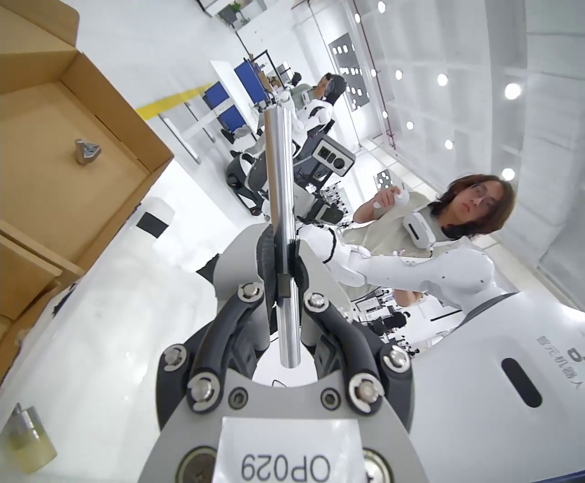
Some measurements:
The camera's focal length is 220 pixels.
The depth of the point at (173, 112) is 7 ft.
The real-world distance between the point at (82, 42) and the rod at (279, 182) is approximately 7 ft.
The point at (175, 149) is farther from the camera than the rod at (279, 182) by 6 ft.
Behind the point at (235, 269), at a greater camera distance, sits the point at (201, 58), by 11 ft.
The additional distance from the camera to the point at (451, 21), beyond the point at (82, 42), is 5 ft.
